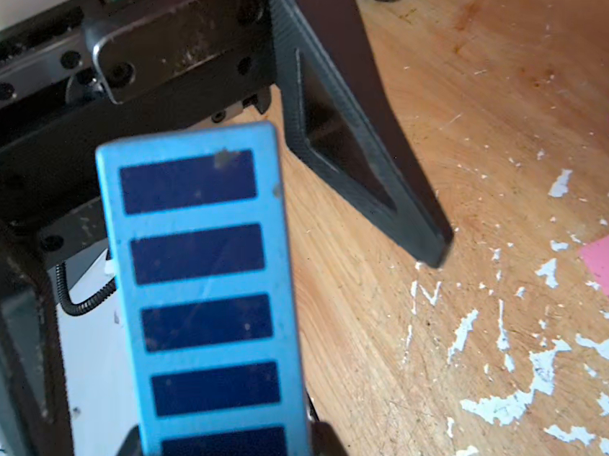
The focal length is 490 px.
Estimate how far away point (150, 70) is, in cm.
13.6
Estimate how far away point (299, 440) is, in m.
0.086
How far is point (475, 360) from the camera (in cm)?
31.0
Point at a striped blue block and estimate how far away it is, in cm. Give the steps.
Pixel: (205, 306)
Edges: (125, 321), (293, 301)
Apparent size = √((293 - 125)² + (321 - 301)²) = 169 px
Physical size ≈ 2.9 cm
Distance = focal length · physical size / apparent size = 490 · 2.9 / 169 = 8.4 cm
